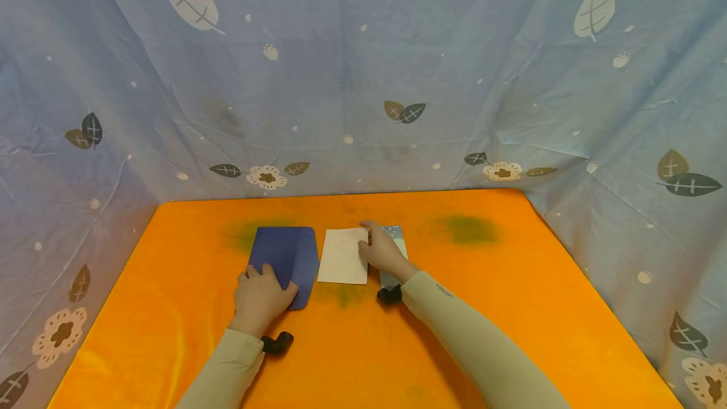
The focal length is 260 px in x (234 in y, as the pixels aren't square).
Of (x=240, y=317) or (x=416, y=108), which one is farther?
(x=416, y=108)

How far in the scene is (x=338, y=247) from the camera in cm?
60.6

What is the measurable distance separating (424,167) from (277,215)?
401mm

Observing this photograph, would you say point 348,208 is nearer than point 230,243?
No

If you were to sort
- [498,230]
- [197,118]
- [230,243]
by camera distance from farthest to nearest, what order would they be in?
[498,230], [230,243], [197,118]

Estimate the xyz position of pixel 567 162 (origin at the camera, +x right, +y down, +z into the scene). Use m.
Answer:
(0.485, -0.111, 0.627)

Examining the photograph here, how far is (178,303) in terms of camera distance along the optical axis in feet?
1.657

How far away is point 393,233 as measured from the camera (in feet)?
2.134

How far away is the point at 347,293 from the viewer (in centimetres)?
54.2

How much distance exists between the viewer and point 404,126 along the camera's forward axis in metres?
0.575

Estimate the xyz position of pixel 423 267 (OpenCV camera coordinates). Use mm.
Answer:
(137, 156, 594)

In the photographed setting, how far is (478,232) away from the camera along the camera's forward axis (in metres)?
0.664

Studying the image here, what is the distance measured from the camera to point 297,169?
2.113 feet

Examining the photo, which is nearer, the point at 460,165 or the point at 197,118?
the point at 197,118

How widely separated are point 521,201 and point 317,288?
2.037 ft

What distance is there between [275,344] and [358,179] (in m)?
0.444

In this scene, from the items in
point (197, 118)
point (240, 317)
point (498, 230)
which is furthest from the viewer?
point (498, 230)

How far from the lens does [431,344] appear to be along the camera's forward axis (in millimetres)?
481

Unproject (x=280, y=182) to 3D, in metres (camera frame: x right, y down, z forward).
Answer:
(-0.209, -0.064, 0.672)

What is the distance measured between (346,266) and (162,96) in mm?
492

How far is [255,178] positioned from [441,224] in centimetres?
48.3

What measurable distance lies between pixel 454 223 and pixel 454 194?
12.0 centimetres

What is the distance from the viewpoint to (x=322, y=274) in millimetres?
564
